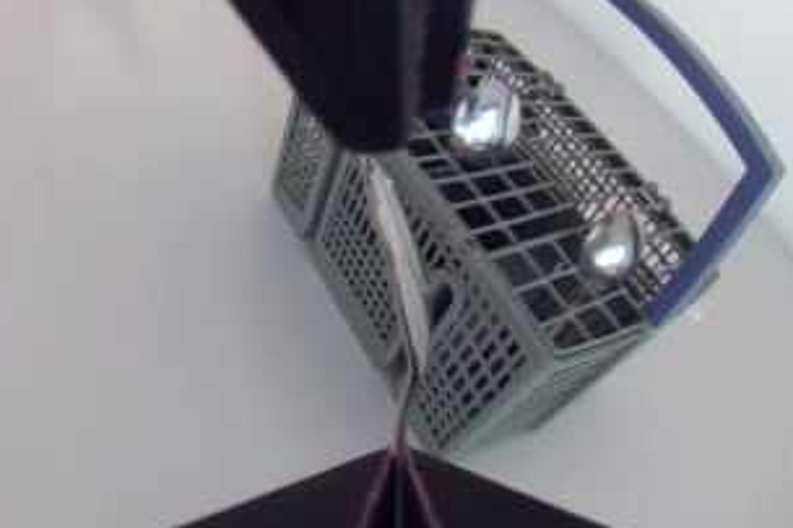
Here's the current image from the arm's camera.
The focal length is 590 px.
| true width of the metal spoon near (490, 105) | 31 mm |
